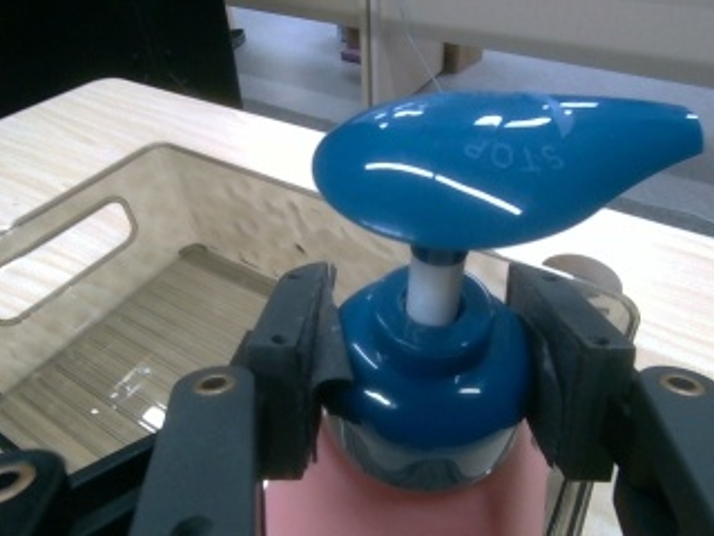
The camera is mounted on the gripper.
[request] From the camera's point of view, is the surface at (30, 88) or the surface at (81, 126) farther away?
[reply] From the camera's viewpoint, the farther of the surface at (81, 126) and the surface at (30, 88) is the surface at (30, 88).
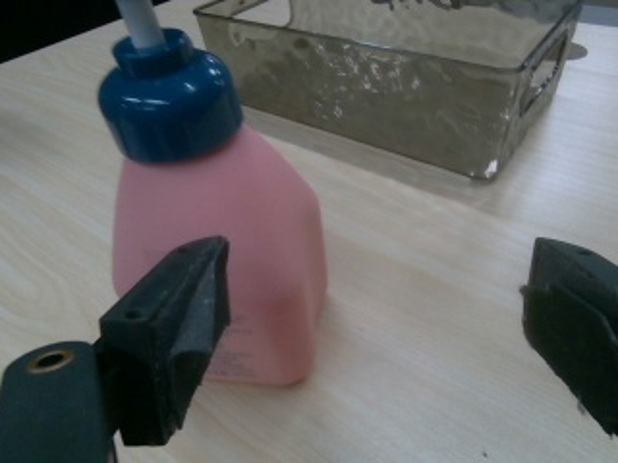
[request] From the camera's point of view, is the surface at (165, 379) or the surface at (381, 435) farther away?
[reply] From the camera's viewpoint, the farther of the surface at (381, 435) and the surface at (165, 379) is the surface at (381, 435).
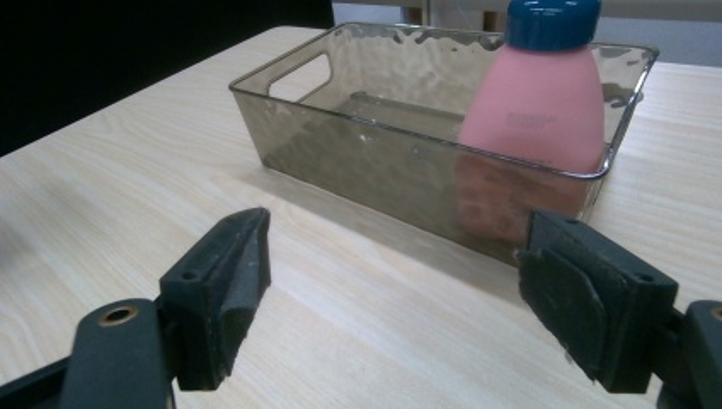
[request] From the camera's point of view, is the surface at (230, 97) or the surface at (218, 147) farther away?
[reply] From the camera's viewpoint, the farther of the surface at (218, 147) and the surface at (230, 97) is the surface at (230, 97).
